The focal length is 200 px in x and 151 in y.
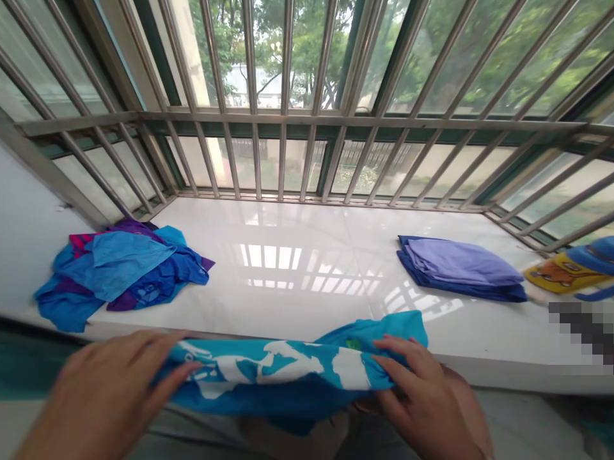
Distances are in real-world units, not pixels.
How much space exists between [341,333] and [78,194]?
0.796 meters

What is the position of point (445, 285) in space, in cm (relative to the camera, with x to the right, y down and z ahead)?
(35.8, 19.2, 59.3)

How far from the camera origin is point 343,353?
1.036 feet

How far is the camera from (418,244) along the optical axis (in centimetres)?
71.2

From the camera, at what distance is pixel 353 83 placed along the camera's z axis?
21.93 inches

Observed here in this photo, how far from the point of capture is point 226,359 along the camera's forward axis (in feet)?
0.878

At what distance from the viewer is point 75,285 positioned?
0.414m

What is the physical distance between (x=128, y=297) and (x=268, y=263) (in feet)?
3.450

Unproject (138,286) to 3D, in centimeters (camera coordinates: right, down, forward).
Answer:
(-41.4, 18.4, 43.9)

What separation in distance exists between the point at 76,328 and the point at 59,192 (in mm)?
449

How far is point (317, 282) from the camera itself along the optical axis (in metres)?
1.997

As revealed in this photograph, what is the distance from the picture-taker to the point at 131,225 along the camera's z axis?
1.990ft

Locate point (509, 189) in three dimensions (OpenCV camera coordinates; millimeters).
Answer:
(837, -230, 957)

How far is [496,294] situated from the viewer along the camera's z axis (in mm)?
610

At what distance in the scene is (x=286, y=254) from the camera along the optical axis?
1332 mm
